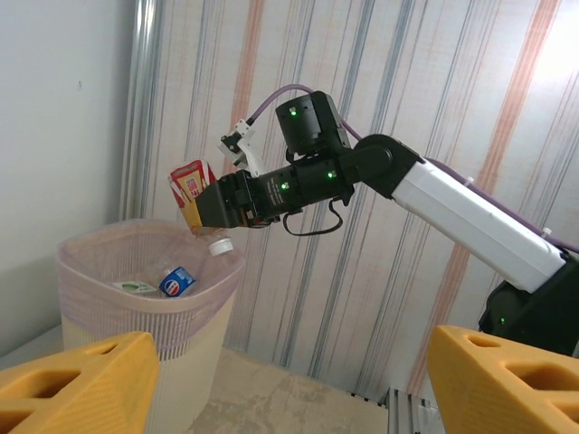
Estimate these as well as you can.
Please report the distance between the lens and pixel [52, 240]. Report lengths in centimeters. 78.6 centimeters
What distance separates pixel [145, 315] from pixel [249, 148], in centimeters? 25.1 centimeters
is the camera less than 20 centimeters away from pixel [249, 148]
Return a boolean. false
